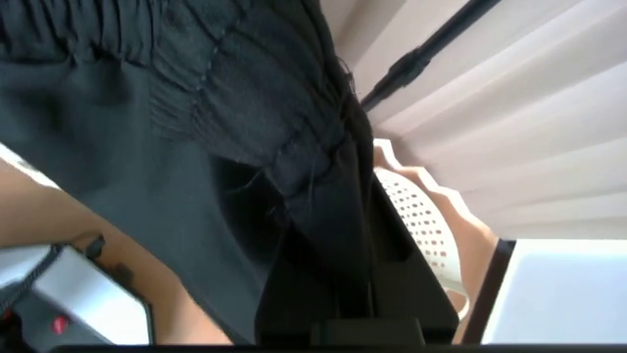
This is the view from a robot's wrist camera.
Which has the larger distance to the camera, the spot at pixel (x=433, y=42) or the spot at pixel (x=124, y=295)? the spot at pixel (x=124, y=295)
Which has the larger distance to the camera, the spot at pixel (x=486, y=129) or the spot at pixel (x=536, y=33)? the spot at pixel (x=486, y=129)
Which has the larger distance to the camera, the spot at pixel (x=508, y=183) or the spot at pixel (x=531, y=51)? the spot at pixel (x=508, y=183)
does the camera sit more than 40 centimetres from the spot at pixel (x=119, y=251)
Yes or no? yes
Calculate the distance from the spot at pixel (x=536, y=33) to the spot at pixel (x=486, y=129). 33.2 centimetres
